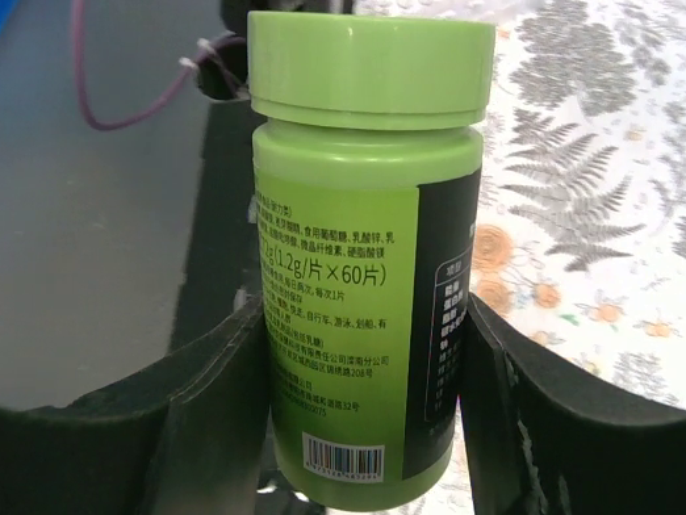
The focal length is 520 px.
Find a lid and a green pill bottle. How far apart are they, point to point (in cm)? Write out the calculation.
Lid: pixel (323, 70), depth ≈ 8.5 cm
Green pill bottle: pixel (367, 146), depth ≈ 9.1 cm
Gap in the image plane ≈ 1.4 cm
Depth gap = 9.1 − 8.5 = 0.6 cm
Total distance = √(gap in the image plane² + depth gap²) = √(1.4² + 0.6²) = 1.5 cm
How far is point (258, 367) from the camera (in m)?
0.119
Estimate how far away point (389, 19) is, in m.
0.082
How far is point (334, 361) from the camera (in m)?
0.106
